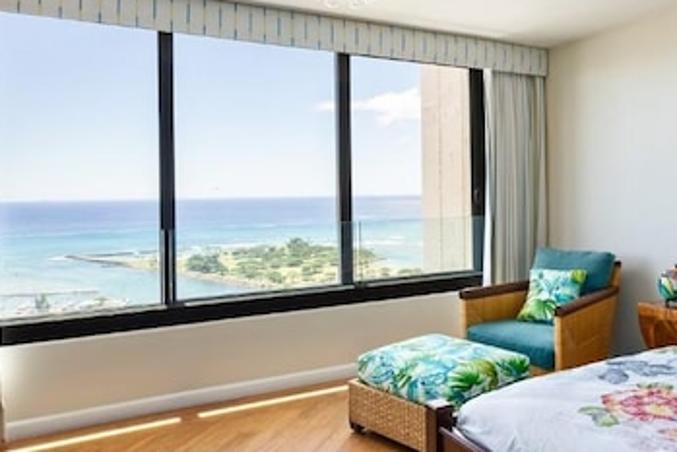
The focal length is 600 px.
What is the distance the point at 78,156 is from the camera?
340cm

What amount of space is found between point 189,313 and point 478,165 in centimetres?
225

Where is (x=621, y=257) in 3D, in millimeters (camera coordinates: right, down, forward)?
(1891, 206, 3821)

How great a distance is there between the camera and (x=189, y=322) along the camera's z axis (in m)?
3.60

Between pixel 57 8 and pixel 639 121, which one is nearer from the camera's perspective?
pixel 57 8

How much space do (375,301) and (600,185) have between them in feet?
5.71

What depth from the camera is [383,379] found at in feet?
9.65

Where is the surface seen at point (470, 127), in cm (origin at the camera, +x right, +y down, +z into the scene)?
(100, -75, 438)

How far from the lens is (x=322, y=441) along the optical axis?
3.05m

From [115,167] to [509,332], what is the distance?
7.90 ft

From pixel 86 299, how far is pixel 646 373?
111 inches

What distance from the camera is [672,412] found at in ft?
5.33

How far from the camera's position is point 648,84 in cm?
353

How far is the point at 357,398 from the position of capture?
3078mm

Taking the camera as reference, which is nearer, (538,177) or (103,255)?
(103,255)

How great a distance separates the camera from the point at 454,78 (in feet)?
14.3

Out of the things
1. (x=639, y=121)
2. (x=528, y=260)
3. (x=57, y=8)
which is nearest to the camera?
(x=57, y=8)

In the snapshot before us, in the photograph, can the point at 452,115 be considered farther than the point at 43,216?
Yes

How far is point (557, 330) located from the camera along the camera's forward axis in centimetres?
310

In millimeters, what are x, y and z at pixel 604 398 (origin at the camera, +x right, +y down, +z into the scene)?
(797, 514, 1747)

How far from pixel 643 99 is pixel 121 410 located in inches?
140

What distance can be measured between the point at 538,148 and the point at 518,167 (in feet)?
0.82

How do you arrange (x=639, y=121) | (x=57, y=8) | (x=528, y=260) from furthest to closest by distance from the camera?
(x=528, y=260), (x=639, y=121), (x=57, y=8)
